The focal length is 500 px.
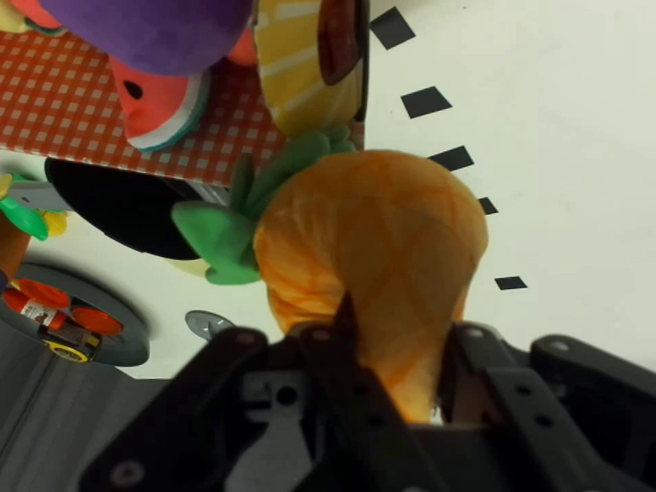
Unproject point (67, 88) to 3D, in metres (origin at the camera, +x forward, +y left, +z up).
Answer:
(0.270, 0.146, 0.088)

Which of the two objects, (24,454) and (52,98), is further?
(24,454)

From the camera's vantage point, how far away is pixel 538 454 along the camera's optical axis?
8.1cm

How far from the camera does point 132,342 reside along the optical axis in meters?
0.670

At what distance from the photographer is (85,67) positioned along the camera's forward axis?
274mm

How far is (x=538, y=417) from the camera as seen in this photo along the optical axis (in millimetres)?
93

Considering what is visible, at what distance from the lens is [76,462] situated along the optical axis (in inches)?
62.20

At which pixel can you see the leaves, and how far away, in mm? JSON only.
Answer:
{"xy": [221, 238], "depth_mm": 172}

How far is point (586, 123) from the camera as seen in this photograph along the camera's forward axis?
300 mm

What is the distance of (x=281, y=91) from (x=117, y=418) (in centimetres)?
168.1

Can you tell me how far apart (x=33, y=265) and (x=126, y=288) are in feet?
0.359

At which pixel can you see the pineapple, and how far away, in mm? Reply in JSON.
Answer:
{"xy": [382, 233], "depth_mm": 137}

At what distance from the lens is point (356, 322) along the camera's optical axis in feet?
0.427

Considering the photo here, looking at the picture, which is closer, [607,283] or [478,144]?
[478,144]

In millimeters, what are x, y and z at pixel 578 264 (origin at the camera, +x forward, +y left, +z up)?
(406, -193, -15)

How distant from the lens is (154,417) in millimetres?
94

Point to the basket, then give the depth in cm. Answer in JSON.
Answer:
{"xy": [46, 89], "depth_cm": 27.1}

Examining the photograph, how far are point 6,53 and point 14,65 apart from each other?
12 mm

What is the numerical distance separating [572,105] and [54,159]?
301mm

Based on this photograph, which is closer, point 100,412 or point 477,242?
point 477,242
